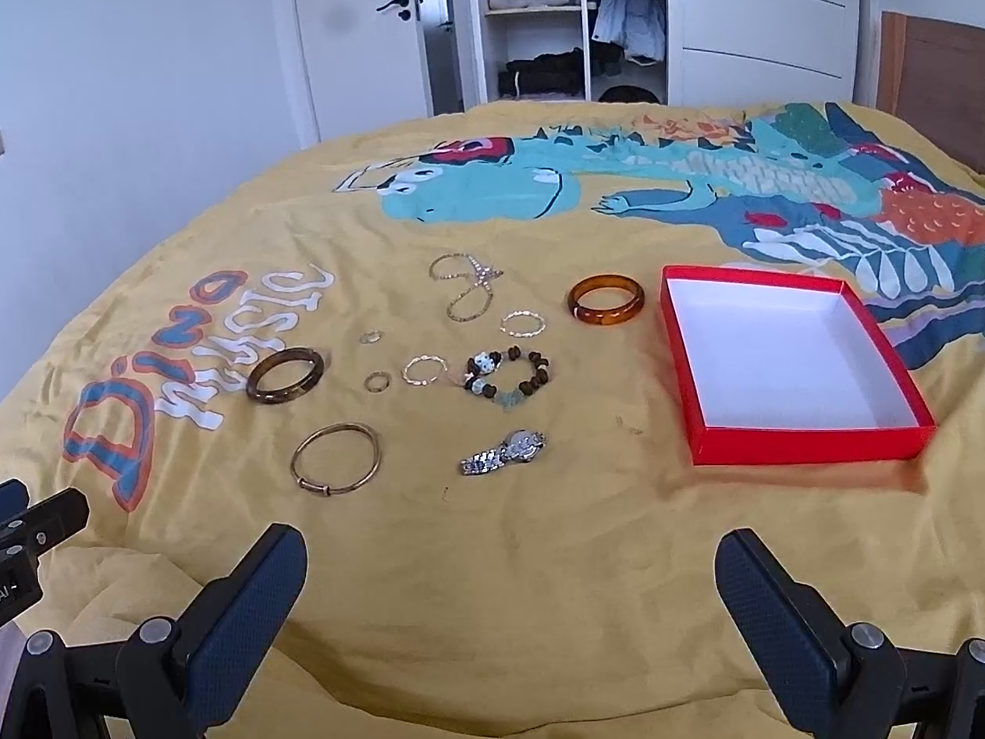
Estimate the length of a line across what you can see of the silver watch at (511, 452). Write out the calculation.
True size ≈ 6.2 cm
Edges: (468, 476), (544, 435)
Apparent size = sqrt((544 - 468)^2 + (476 - 435)^2) = 86 px
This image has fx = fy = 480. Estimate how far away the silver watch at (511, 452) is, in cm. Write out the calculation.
Distance = focal length * true size / apparent size = 480 * 6.2 / 86 = 34.6 cm
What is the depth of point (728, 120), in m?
1.037
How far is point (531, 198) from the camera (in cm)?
66.9
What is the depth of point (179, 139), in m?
1.418
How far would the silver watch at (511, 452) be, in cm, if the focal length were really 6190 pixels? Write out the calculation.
Distance = focal length * true size / apparent size = 6190 * 6.2 / 86 = 446.3 cm
